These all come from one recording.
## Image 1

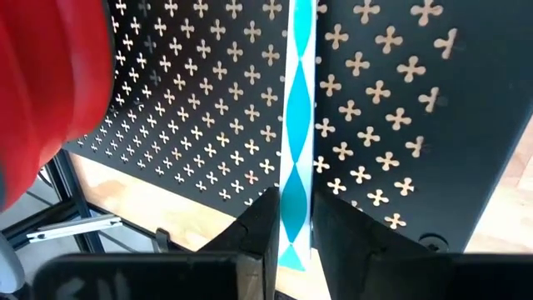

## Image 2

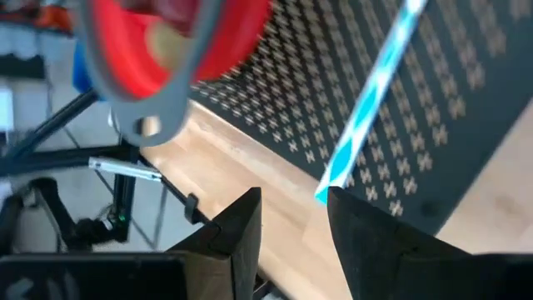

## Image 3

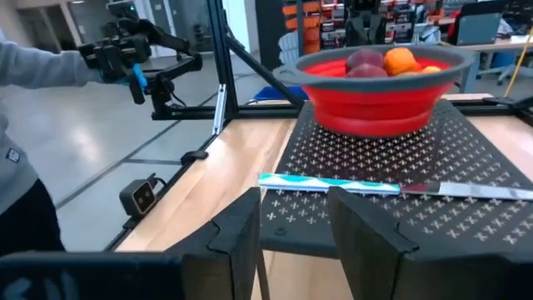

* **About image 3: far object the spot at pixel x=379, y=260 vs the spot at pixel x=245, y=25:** the spot at pixel x=245, y=25
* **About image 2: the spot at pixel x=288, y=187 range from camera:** 375mm
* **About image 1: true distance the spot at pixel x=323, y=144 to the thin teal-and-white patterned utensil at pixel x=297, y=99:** 21mm
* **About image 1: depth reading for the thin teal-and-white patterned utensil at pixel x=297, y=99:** 91mm
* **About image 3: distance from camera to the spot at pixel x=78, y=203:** 1969mm
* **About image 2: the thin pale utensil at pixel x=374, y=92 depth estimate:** 149mm
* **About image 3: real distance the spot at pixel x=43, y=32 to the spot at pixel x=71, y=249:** 5191mm
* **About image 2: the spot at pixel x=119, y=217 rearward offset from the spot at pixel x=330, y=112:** 543mm
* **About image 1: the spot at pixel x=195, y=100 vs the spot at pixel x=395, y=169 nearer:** the spot at pixel x=395, y=169
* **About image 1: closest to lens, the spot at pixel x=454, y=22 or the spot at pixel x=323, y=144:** the spot at pixel x=454, y=22
